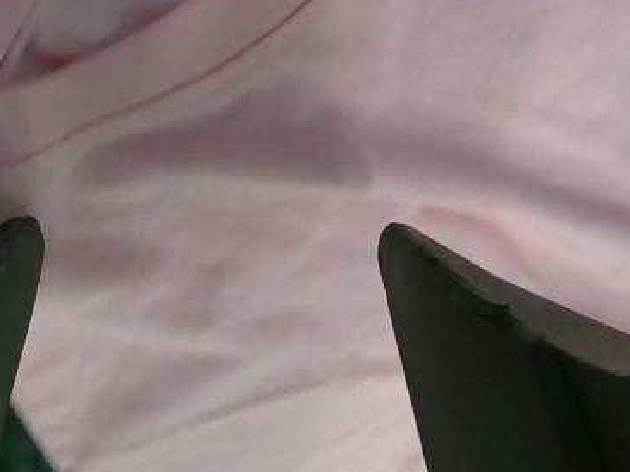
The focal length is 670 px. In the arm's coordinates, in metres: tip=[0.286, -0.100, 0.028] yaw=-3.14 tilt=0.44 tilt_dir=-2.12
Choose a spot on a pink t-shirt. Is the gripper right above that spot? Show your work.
Pink t-shirt: pixel (487, 37)
Where the gripper would land: (189, 192)
Error right in the image ≈ 0.074 m
Error up in the image ≈ 0.036 m
Image right, in the arm's axes = (cos(yaw), sin(yaw)) = (cos(-3.14), sin(-3.14)) = (-1.000, -0.002)
Image up, in the arm's axes = (-sin(yaw), cos(yaw)) = (0.002, -1.000)
Move = error right × image right + error up × image up = 0.074 × (-1.000, -0.002) + 0.036 × (0.002, -1.000) = (-0.074, -0.036) m
Target = tip + move = (0.286, -0.100) + (-0.074, -0.036) = (0.212, -0.136) m
Distance to move = √((-0.074)² + (-0.036)²) = 0.082 m
Lined up (within 0.02 m)? 0.082 ≥ 0.02, so no
